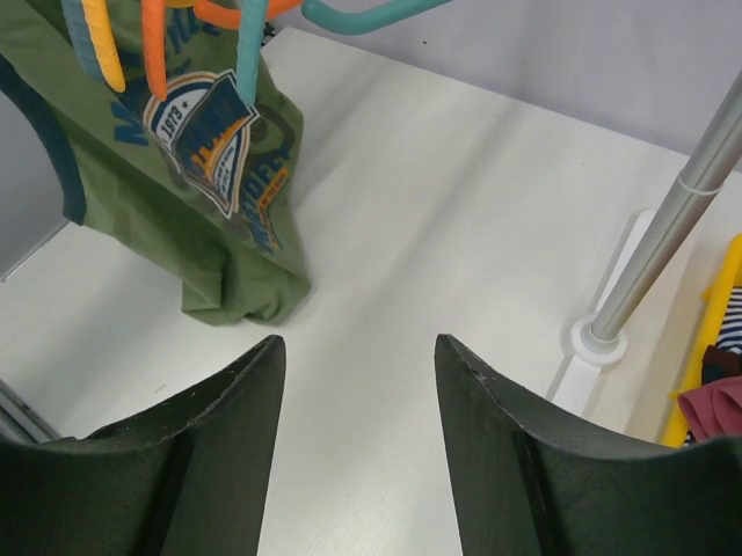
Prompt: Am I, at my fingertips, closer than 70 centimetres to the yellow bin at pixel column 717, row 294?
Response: yes

